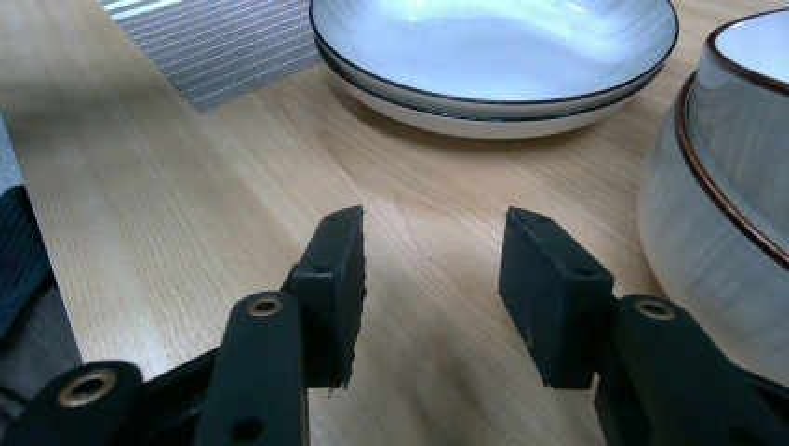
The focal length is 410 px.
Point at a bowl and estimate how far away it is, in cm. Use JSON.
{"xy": [497, 58], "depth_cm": 22.9}
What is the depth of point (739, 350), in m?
0.095
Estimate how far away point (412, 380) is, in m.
0.127
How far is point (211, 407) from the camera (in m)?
0.049
